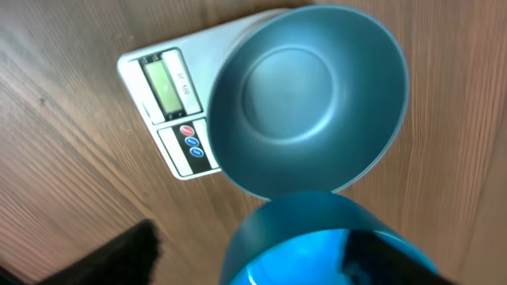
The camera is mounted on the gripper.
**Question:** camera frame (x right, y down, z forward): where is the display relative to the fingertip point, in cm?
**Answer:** (-8.9, -9.0, 15.6)

